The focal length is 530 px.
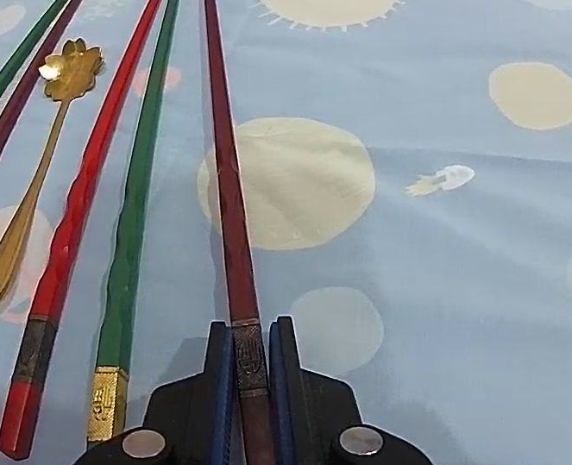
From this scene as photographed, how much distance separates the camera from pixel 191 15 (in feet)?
0.710

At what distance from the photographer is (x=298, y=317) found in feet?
0.438

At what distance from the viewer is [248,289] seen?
5.41 inches

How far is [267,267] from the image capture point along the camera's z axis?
143 mm

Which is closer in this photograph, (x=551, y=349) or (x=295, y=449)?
(x=295, y=449)

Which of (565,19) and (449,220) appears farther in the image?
(565,19)

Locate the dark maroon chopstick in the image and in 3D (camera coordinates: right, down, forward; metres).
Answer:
(222, 145), at (-0.020, -0.028, 0.168)

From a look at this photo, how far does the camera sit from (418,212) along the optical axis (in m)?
0.147

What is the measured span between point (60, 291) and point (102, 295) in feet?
0.043

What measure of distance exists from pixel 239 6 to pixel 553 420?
0.640 feet

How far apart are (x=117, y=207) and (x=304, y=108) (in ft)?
0.228

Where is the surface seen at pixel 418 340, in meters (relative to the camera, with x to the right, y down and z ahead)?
(0.033, 0.026, 0.126)

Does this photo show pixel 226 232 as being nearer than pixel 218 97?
Yes

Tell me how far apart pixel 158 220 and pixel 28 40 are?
143mm

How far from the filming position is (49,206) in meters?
0.164

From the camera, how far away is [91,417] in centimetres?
12.0

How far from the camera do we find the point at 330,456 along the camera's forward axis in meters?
0.074

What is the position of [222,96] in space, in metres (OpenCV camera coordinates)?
(-0.022, -0.048, 0.182)
